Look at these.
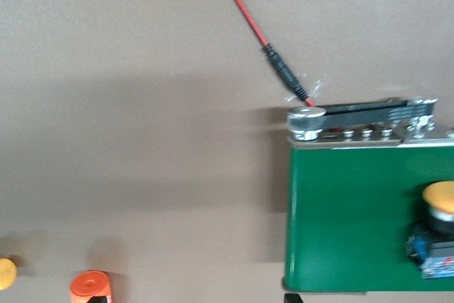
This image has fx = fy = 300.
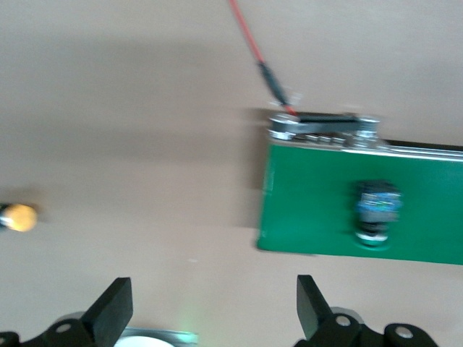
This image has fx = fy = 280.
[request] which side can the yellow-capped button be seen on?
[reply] left
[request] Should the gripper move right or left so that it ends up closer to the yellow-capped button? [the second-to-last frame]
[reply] right
